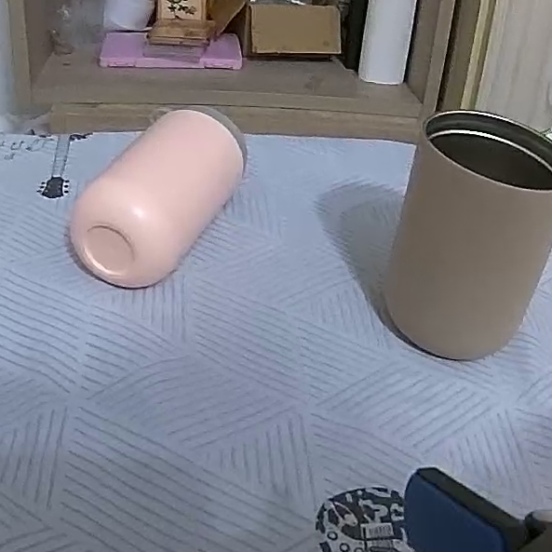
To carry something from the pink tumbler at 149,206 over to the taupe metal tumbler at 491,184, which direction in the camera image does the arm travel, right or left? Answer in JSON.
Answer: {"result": "right"}
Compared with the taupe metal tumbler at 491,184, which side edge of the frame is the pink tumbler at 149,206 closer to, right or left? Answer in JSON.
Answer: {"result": "left"}
